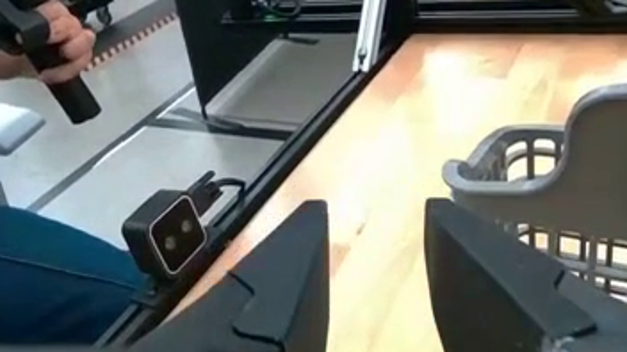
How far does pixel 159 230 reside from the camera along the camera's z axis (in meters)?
0.396

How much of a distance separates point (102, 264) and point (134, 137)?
1.734 m

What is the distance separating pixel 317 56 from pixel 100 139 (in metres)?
1.104

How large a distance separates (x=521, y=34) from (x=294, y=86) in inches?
78.88

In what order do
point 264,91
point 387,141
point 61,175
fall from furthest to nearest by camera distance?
1. point 264,91
2. point 61,175
3. point 387,141

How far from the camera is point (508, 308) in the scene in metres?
0.069

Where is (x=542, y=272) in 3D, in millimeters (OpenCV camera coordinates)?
(29, 12, 75)

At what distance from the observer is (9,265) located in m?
0.837

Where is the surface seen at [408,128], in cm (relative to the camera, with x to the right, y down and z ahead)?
(8.8, -4.4, 53.5)

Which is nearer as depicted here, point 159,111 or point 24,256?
point 24,256

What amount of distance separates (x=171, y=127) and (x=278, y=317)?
253.9cm

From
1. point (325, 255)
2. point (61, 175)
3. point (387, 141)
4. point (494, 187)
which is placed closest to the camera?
point (325, 255)

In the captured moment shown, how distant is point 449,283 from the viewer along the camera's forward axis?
0.091 m

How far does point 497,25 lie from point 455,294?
2.093ft

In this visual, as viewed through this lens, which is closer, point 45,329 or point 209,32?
point 45,329

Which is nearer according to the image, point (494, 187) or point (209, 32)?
point (494, 187)

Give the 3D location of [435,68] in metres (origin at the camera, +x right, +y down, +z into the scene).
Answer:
(0.134, -0.119, 0.631)

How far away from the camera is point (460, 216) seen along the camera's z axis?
96mm

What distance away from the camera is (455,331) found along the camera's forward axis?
89 millimetres

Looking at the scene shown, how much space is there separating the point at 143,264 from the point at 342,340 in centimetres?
15.0

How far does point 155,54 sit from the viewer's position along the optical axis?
11.265 feet

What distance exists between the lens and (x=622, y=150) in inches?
5.66

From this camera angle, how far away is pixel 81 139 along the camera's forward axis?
261.7 centimetres
